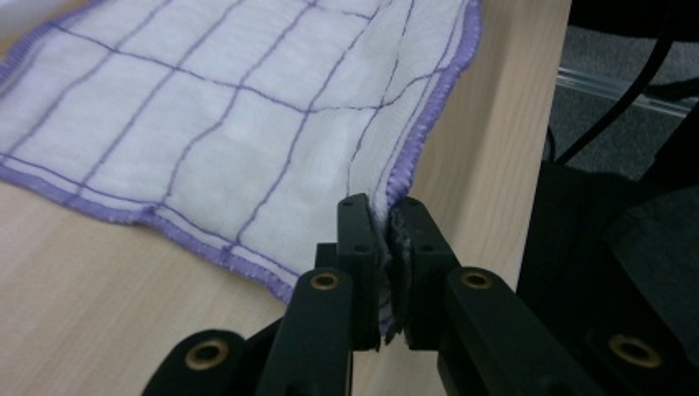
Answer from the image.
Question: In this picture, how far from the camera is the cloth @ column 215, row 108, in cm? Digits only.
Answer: 18.1

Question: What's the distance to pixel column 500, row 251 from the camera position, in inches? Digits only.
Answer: 5.8

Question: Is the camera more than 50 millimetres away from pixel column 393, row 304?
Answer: Yep.

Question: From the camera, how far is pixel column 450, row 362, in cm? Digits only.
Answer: 7.0

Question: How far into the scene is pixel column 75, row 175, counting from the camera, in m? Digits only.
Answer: 0.163

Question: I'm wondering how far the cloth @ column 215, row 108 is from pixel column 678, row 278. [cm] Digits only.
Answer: 28.7

